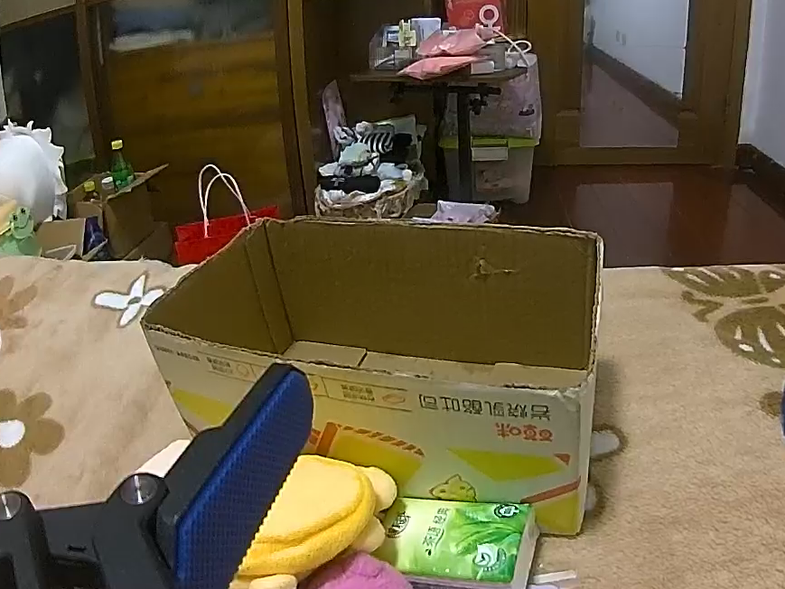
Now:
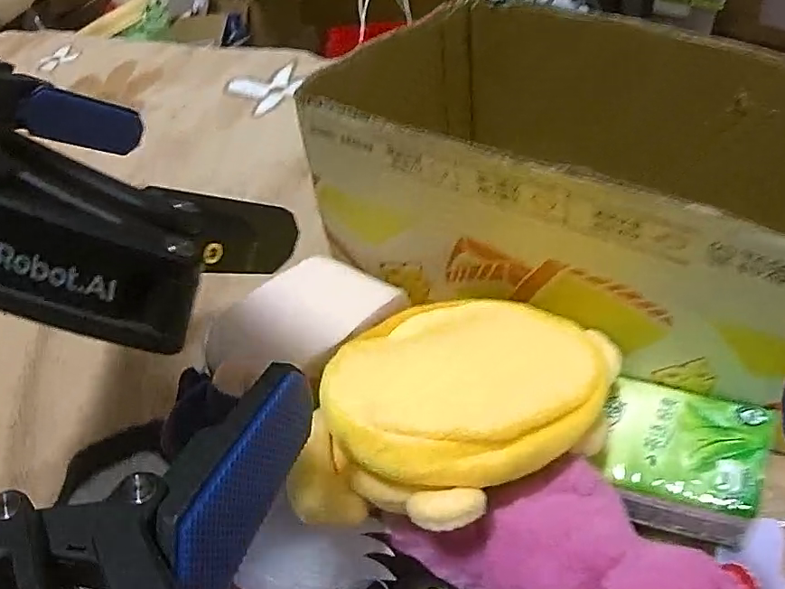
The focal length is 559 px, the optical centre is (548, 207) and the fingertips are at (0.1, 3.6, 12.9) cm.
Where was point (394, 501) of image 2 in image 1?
out of view
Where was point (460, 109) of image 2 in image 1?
[273, 307]
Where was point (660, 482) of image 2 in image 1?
[437, 567]
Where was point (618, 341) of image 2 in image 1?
[391, 473]
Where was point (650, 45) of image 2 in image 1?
[403, 237]
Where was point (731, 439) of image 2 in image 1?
[488, 529]
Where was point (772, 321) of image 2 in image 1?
[487, 440]
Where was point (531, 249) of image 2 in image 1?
[316, 417]
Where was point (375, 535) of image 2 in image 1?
out of view
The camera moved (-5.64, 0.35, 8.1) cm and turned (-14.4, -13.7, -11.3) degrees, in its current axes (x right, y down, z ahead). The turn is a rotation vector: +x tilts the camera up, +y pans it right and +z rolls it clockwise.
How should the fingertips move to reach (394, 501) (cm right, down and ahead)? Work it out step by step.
In image 1: out of view, so can't triangulate
Depth ≈ 12.5 cm
Right of the camera ≈ -3.9 cm
Down from the camera ≈ 7.5 cm
Offset = (right, down, depth) - fingertips = (-3.9, 7.5, 12.5) - (0.1, 3.6, 12.9) = (-4.0, 3.9, -0.4) cm
Is that point where the fingertips would close? no
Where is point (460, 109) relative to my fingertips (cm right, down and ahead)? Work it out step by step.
In image 1: (273, 307)
Lens distortion: too large to triangulate
Depth ≈ 34.1 cm
Right of the camera ≈ -5.5 cm
Down from the camera ≈ -6.1 cm
Offset = (right, down, depth) - fingertips = (-5.5, -6.1, 34.1) - (0.1, 3.6, 12.9) = (-5.6, -9.7, 21.2) cm
Is that point where the fingertips would close? no
